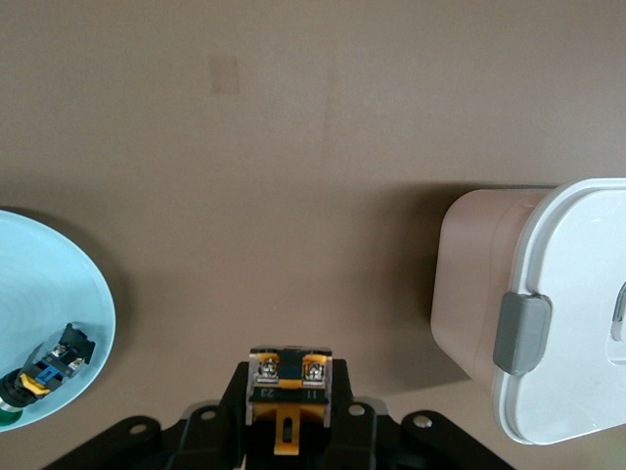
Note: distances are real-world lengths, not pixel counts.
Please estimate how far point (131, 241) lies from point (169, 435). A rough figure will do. Around 25cm
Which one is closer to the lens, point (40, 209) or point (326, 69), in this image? Point (40, 209)
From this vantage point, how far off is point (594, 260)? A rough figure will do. Around 28cm
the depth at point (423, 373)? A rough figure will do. Around 50cm
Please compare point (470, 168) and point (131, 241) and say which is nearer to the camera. Point (131, 241)
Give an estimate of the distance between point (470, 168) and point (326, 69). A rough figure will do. Around 22cm
